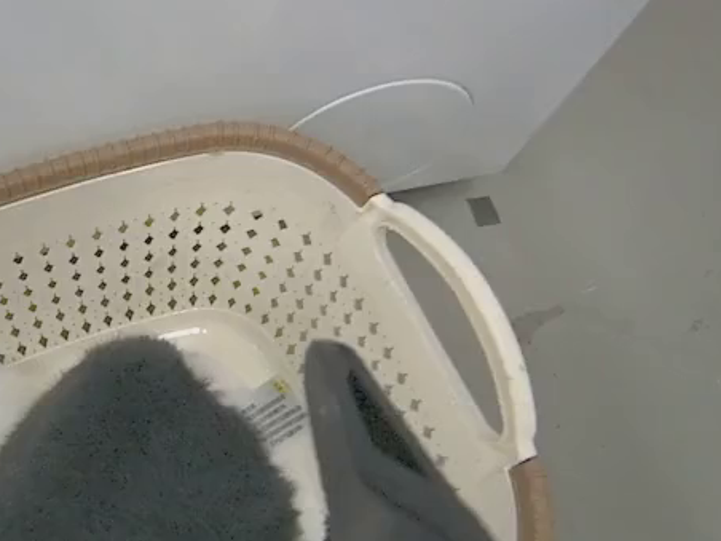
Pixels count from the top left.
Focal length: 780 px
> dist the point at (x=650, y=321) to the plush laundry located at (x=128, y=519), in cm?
~38.8cm
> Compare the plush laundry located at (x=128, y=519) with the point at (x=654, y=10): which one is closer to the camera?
the plush laundry located at (x=128, y=519)
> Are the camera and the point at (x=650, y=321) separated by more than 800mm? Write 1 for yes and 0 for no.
0
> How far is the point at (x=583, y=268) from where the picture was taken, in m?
~0.560m
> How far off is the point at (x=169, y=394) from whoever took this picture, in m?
~0.305m
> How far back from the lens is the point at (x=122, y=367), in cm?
~30.8cm
